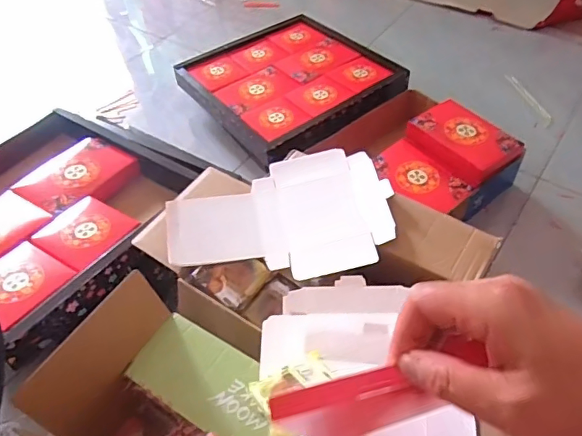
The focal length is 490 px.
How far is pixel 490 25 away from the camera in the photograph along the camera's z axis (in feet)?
5.065

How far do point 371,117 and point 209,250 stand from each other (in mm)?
573

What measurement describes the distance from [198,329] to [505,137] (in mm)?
717

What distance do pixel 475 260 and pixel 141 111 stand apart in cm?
109.2

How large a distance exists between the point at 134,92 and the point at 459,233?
1124 mm

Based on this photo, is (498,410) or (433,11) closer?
(498,410)

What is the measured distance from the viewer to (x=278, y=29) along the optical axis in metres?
1.404

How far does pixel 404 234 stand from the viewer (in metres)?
0.757

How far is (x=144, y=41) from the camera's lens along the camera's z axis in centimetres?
167.8

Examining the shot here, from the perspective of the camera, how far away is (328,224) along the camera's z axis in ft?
2.597

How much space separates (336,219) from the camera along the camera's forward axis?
0.794 m

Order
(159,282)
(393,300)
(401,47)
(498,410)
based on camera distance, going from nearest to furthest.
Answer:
(498,410)
(393,300)
(159,282)
(401,47)

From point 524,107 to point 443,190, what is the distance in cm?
43.5

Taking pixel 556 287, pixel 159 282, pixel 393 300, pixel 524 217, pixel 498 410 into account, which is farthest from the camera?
pixel 524 217

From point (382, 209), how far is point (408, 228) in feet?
0.161

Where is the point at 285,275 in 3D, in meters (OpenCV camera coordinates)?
(-0.008, 0.088, 0.756)

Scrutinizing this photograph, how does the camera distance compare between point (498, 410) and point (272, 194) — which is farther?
point (272, 194)

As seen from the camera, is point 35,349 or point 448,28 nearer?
point 35,349

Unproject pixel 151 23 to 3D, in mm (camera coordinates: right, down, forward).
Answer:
(-506, -702, 1770)

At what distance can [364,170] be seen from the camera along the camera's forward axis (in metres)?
0.833

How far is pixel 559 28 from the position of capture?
154.8cm

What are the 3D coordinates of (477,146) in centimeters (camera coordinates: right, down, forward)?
(37.5, -14.5, 98.7)

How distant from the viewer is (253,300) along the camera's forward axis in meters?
0.756
